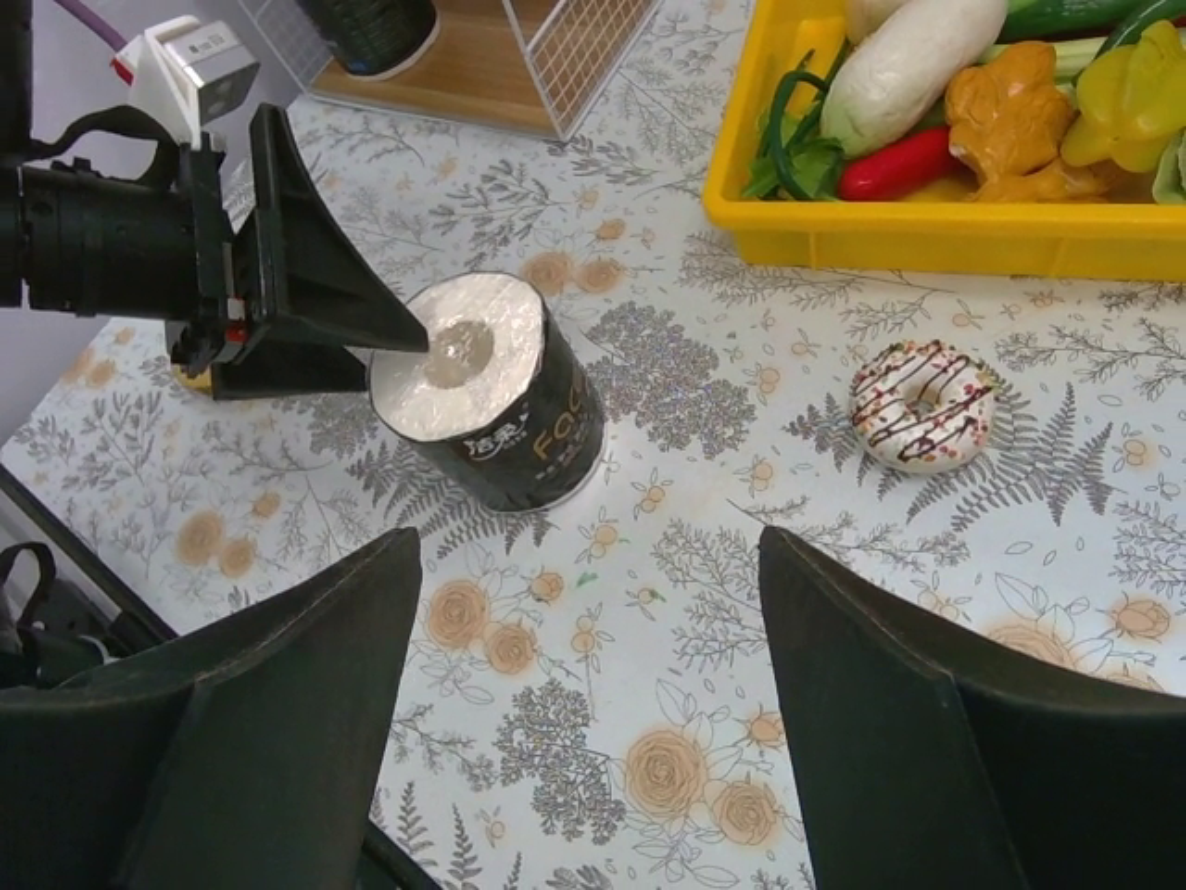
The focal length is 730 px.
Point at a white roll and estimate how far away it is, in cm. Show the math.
Position in the image: (484, 319)
Endpoints: (390, 425), (528, 286)
Apparent span = √((528 − 390)² + (425 − 286)²) = 196 px
Physical span ≈ 9.8 cm
Distance from the camera = focal length × physical span / apparent span = 730 × 9.8 / 196 = 36.5 cm
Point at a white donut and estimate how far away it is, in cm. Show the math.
Position in the image: (920, 399)
Endpoints: (921, 343), (921, 473)
Apparent span = 473 − 343 = 130 px
Physical span ≈ 6.6 cm
Distance from the camera = focal length × physical span / apparent span = 730 × 6.6 / 130 = 37.1 cm
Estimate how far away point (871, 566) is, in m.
0.363
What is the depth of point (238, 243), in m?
0.305
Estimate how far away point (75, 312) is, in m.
0.296
